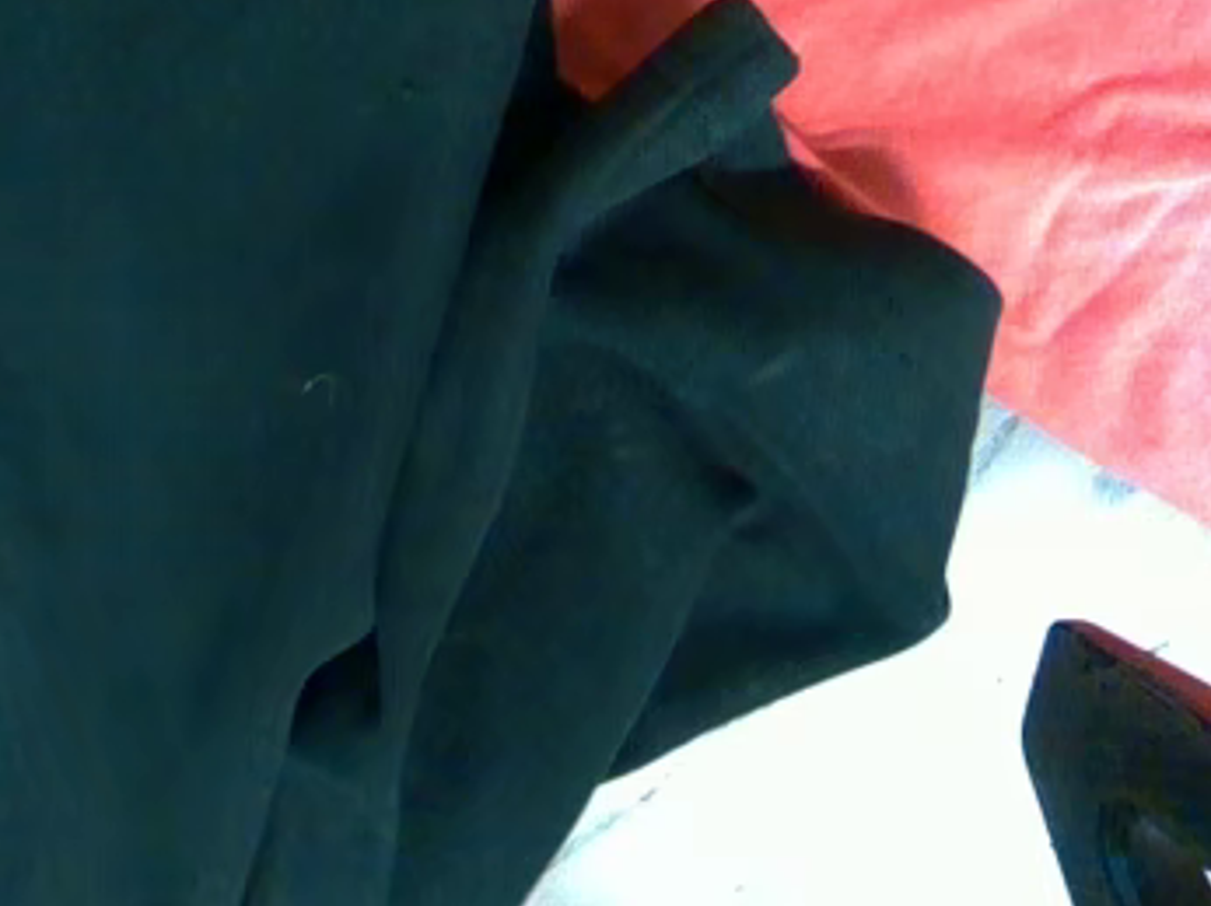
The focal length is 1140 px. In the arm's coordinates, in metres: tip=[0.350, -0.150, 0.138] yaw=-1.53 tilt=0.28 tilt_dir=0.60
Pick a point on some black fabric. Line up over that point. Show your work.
Black fabric: at (512, 435)
Spot straight below the gripper: (563, 366)
Error right in the image: about -0.010 m
Error up in the image: about -0.014 m
Image right, in the arm's axes = (cos(yaw), sin(yaw)) = (cos(-1.53), sin(-1.53)) = (0.041, -0.999)
Image up, in the arm's axes = (-sin(yaw), cos(yaw)) = (0.999, 0.041)
Move = error right * image right + error up * image up = -0.010 * (0.041, -0.999) + (-0.014) * (0.999, 0.041) = (-0.014, 0.009) m
Goal = tip + move = (0.350, -0.150) + (-0.014, 0.009) = (0.336, -0.141) m
Length of the move = sqrt((-0.014)^2 + 0.009^2) = 0.017 m
Lined up already (within 0.02 m)? 0.017 < 0.02, so yes
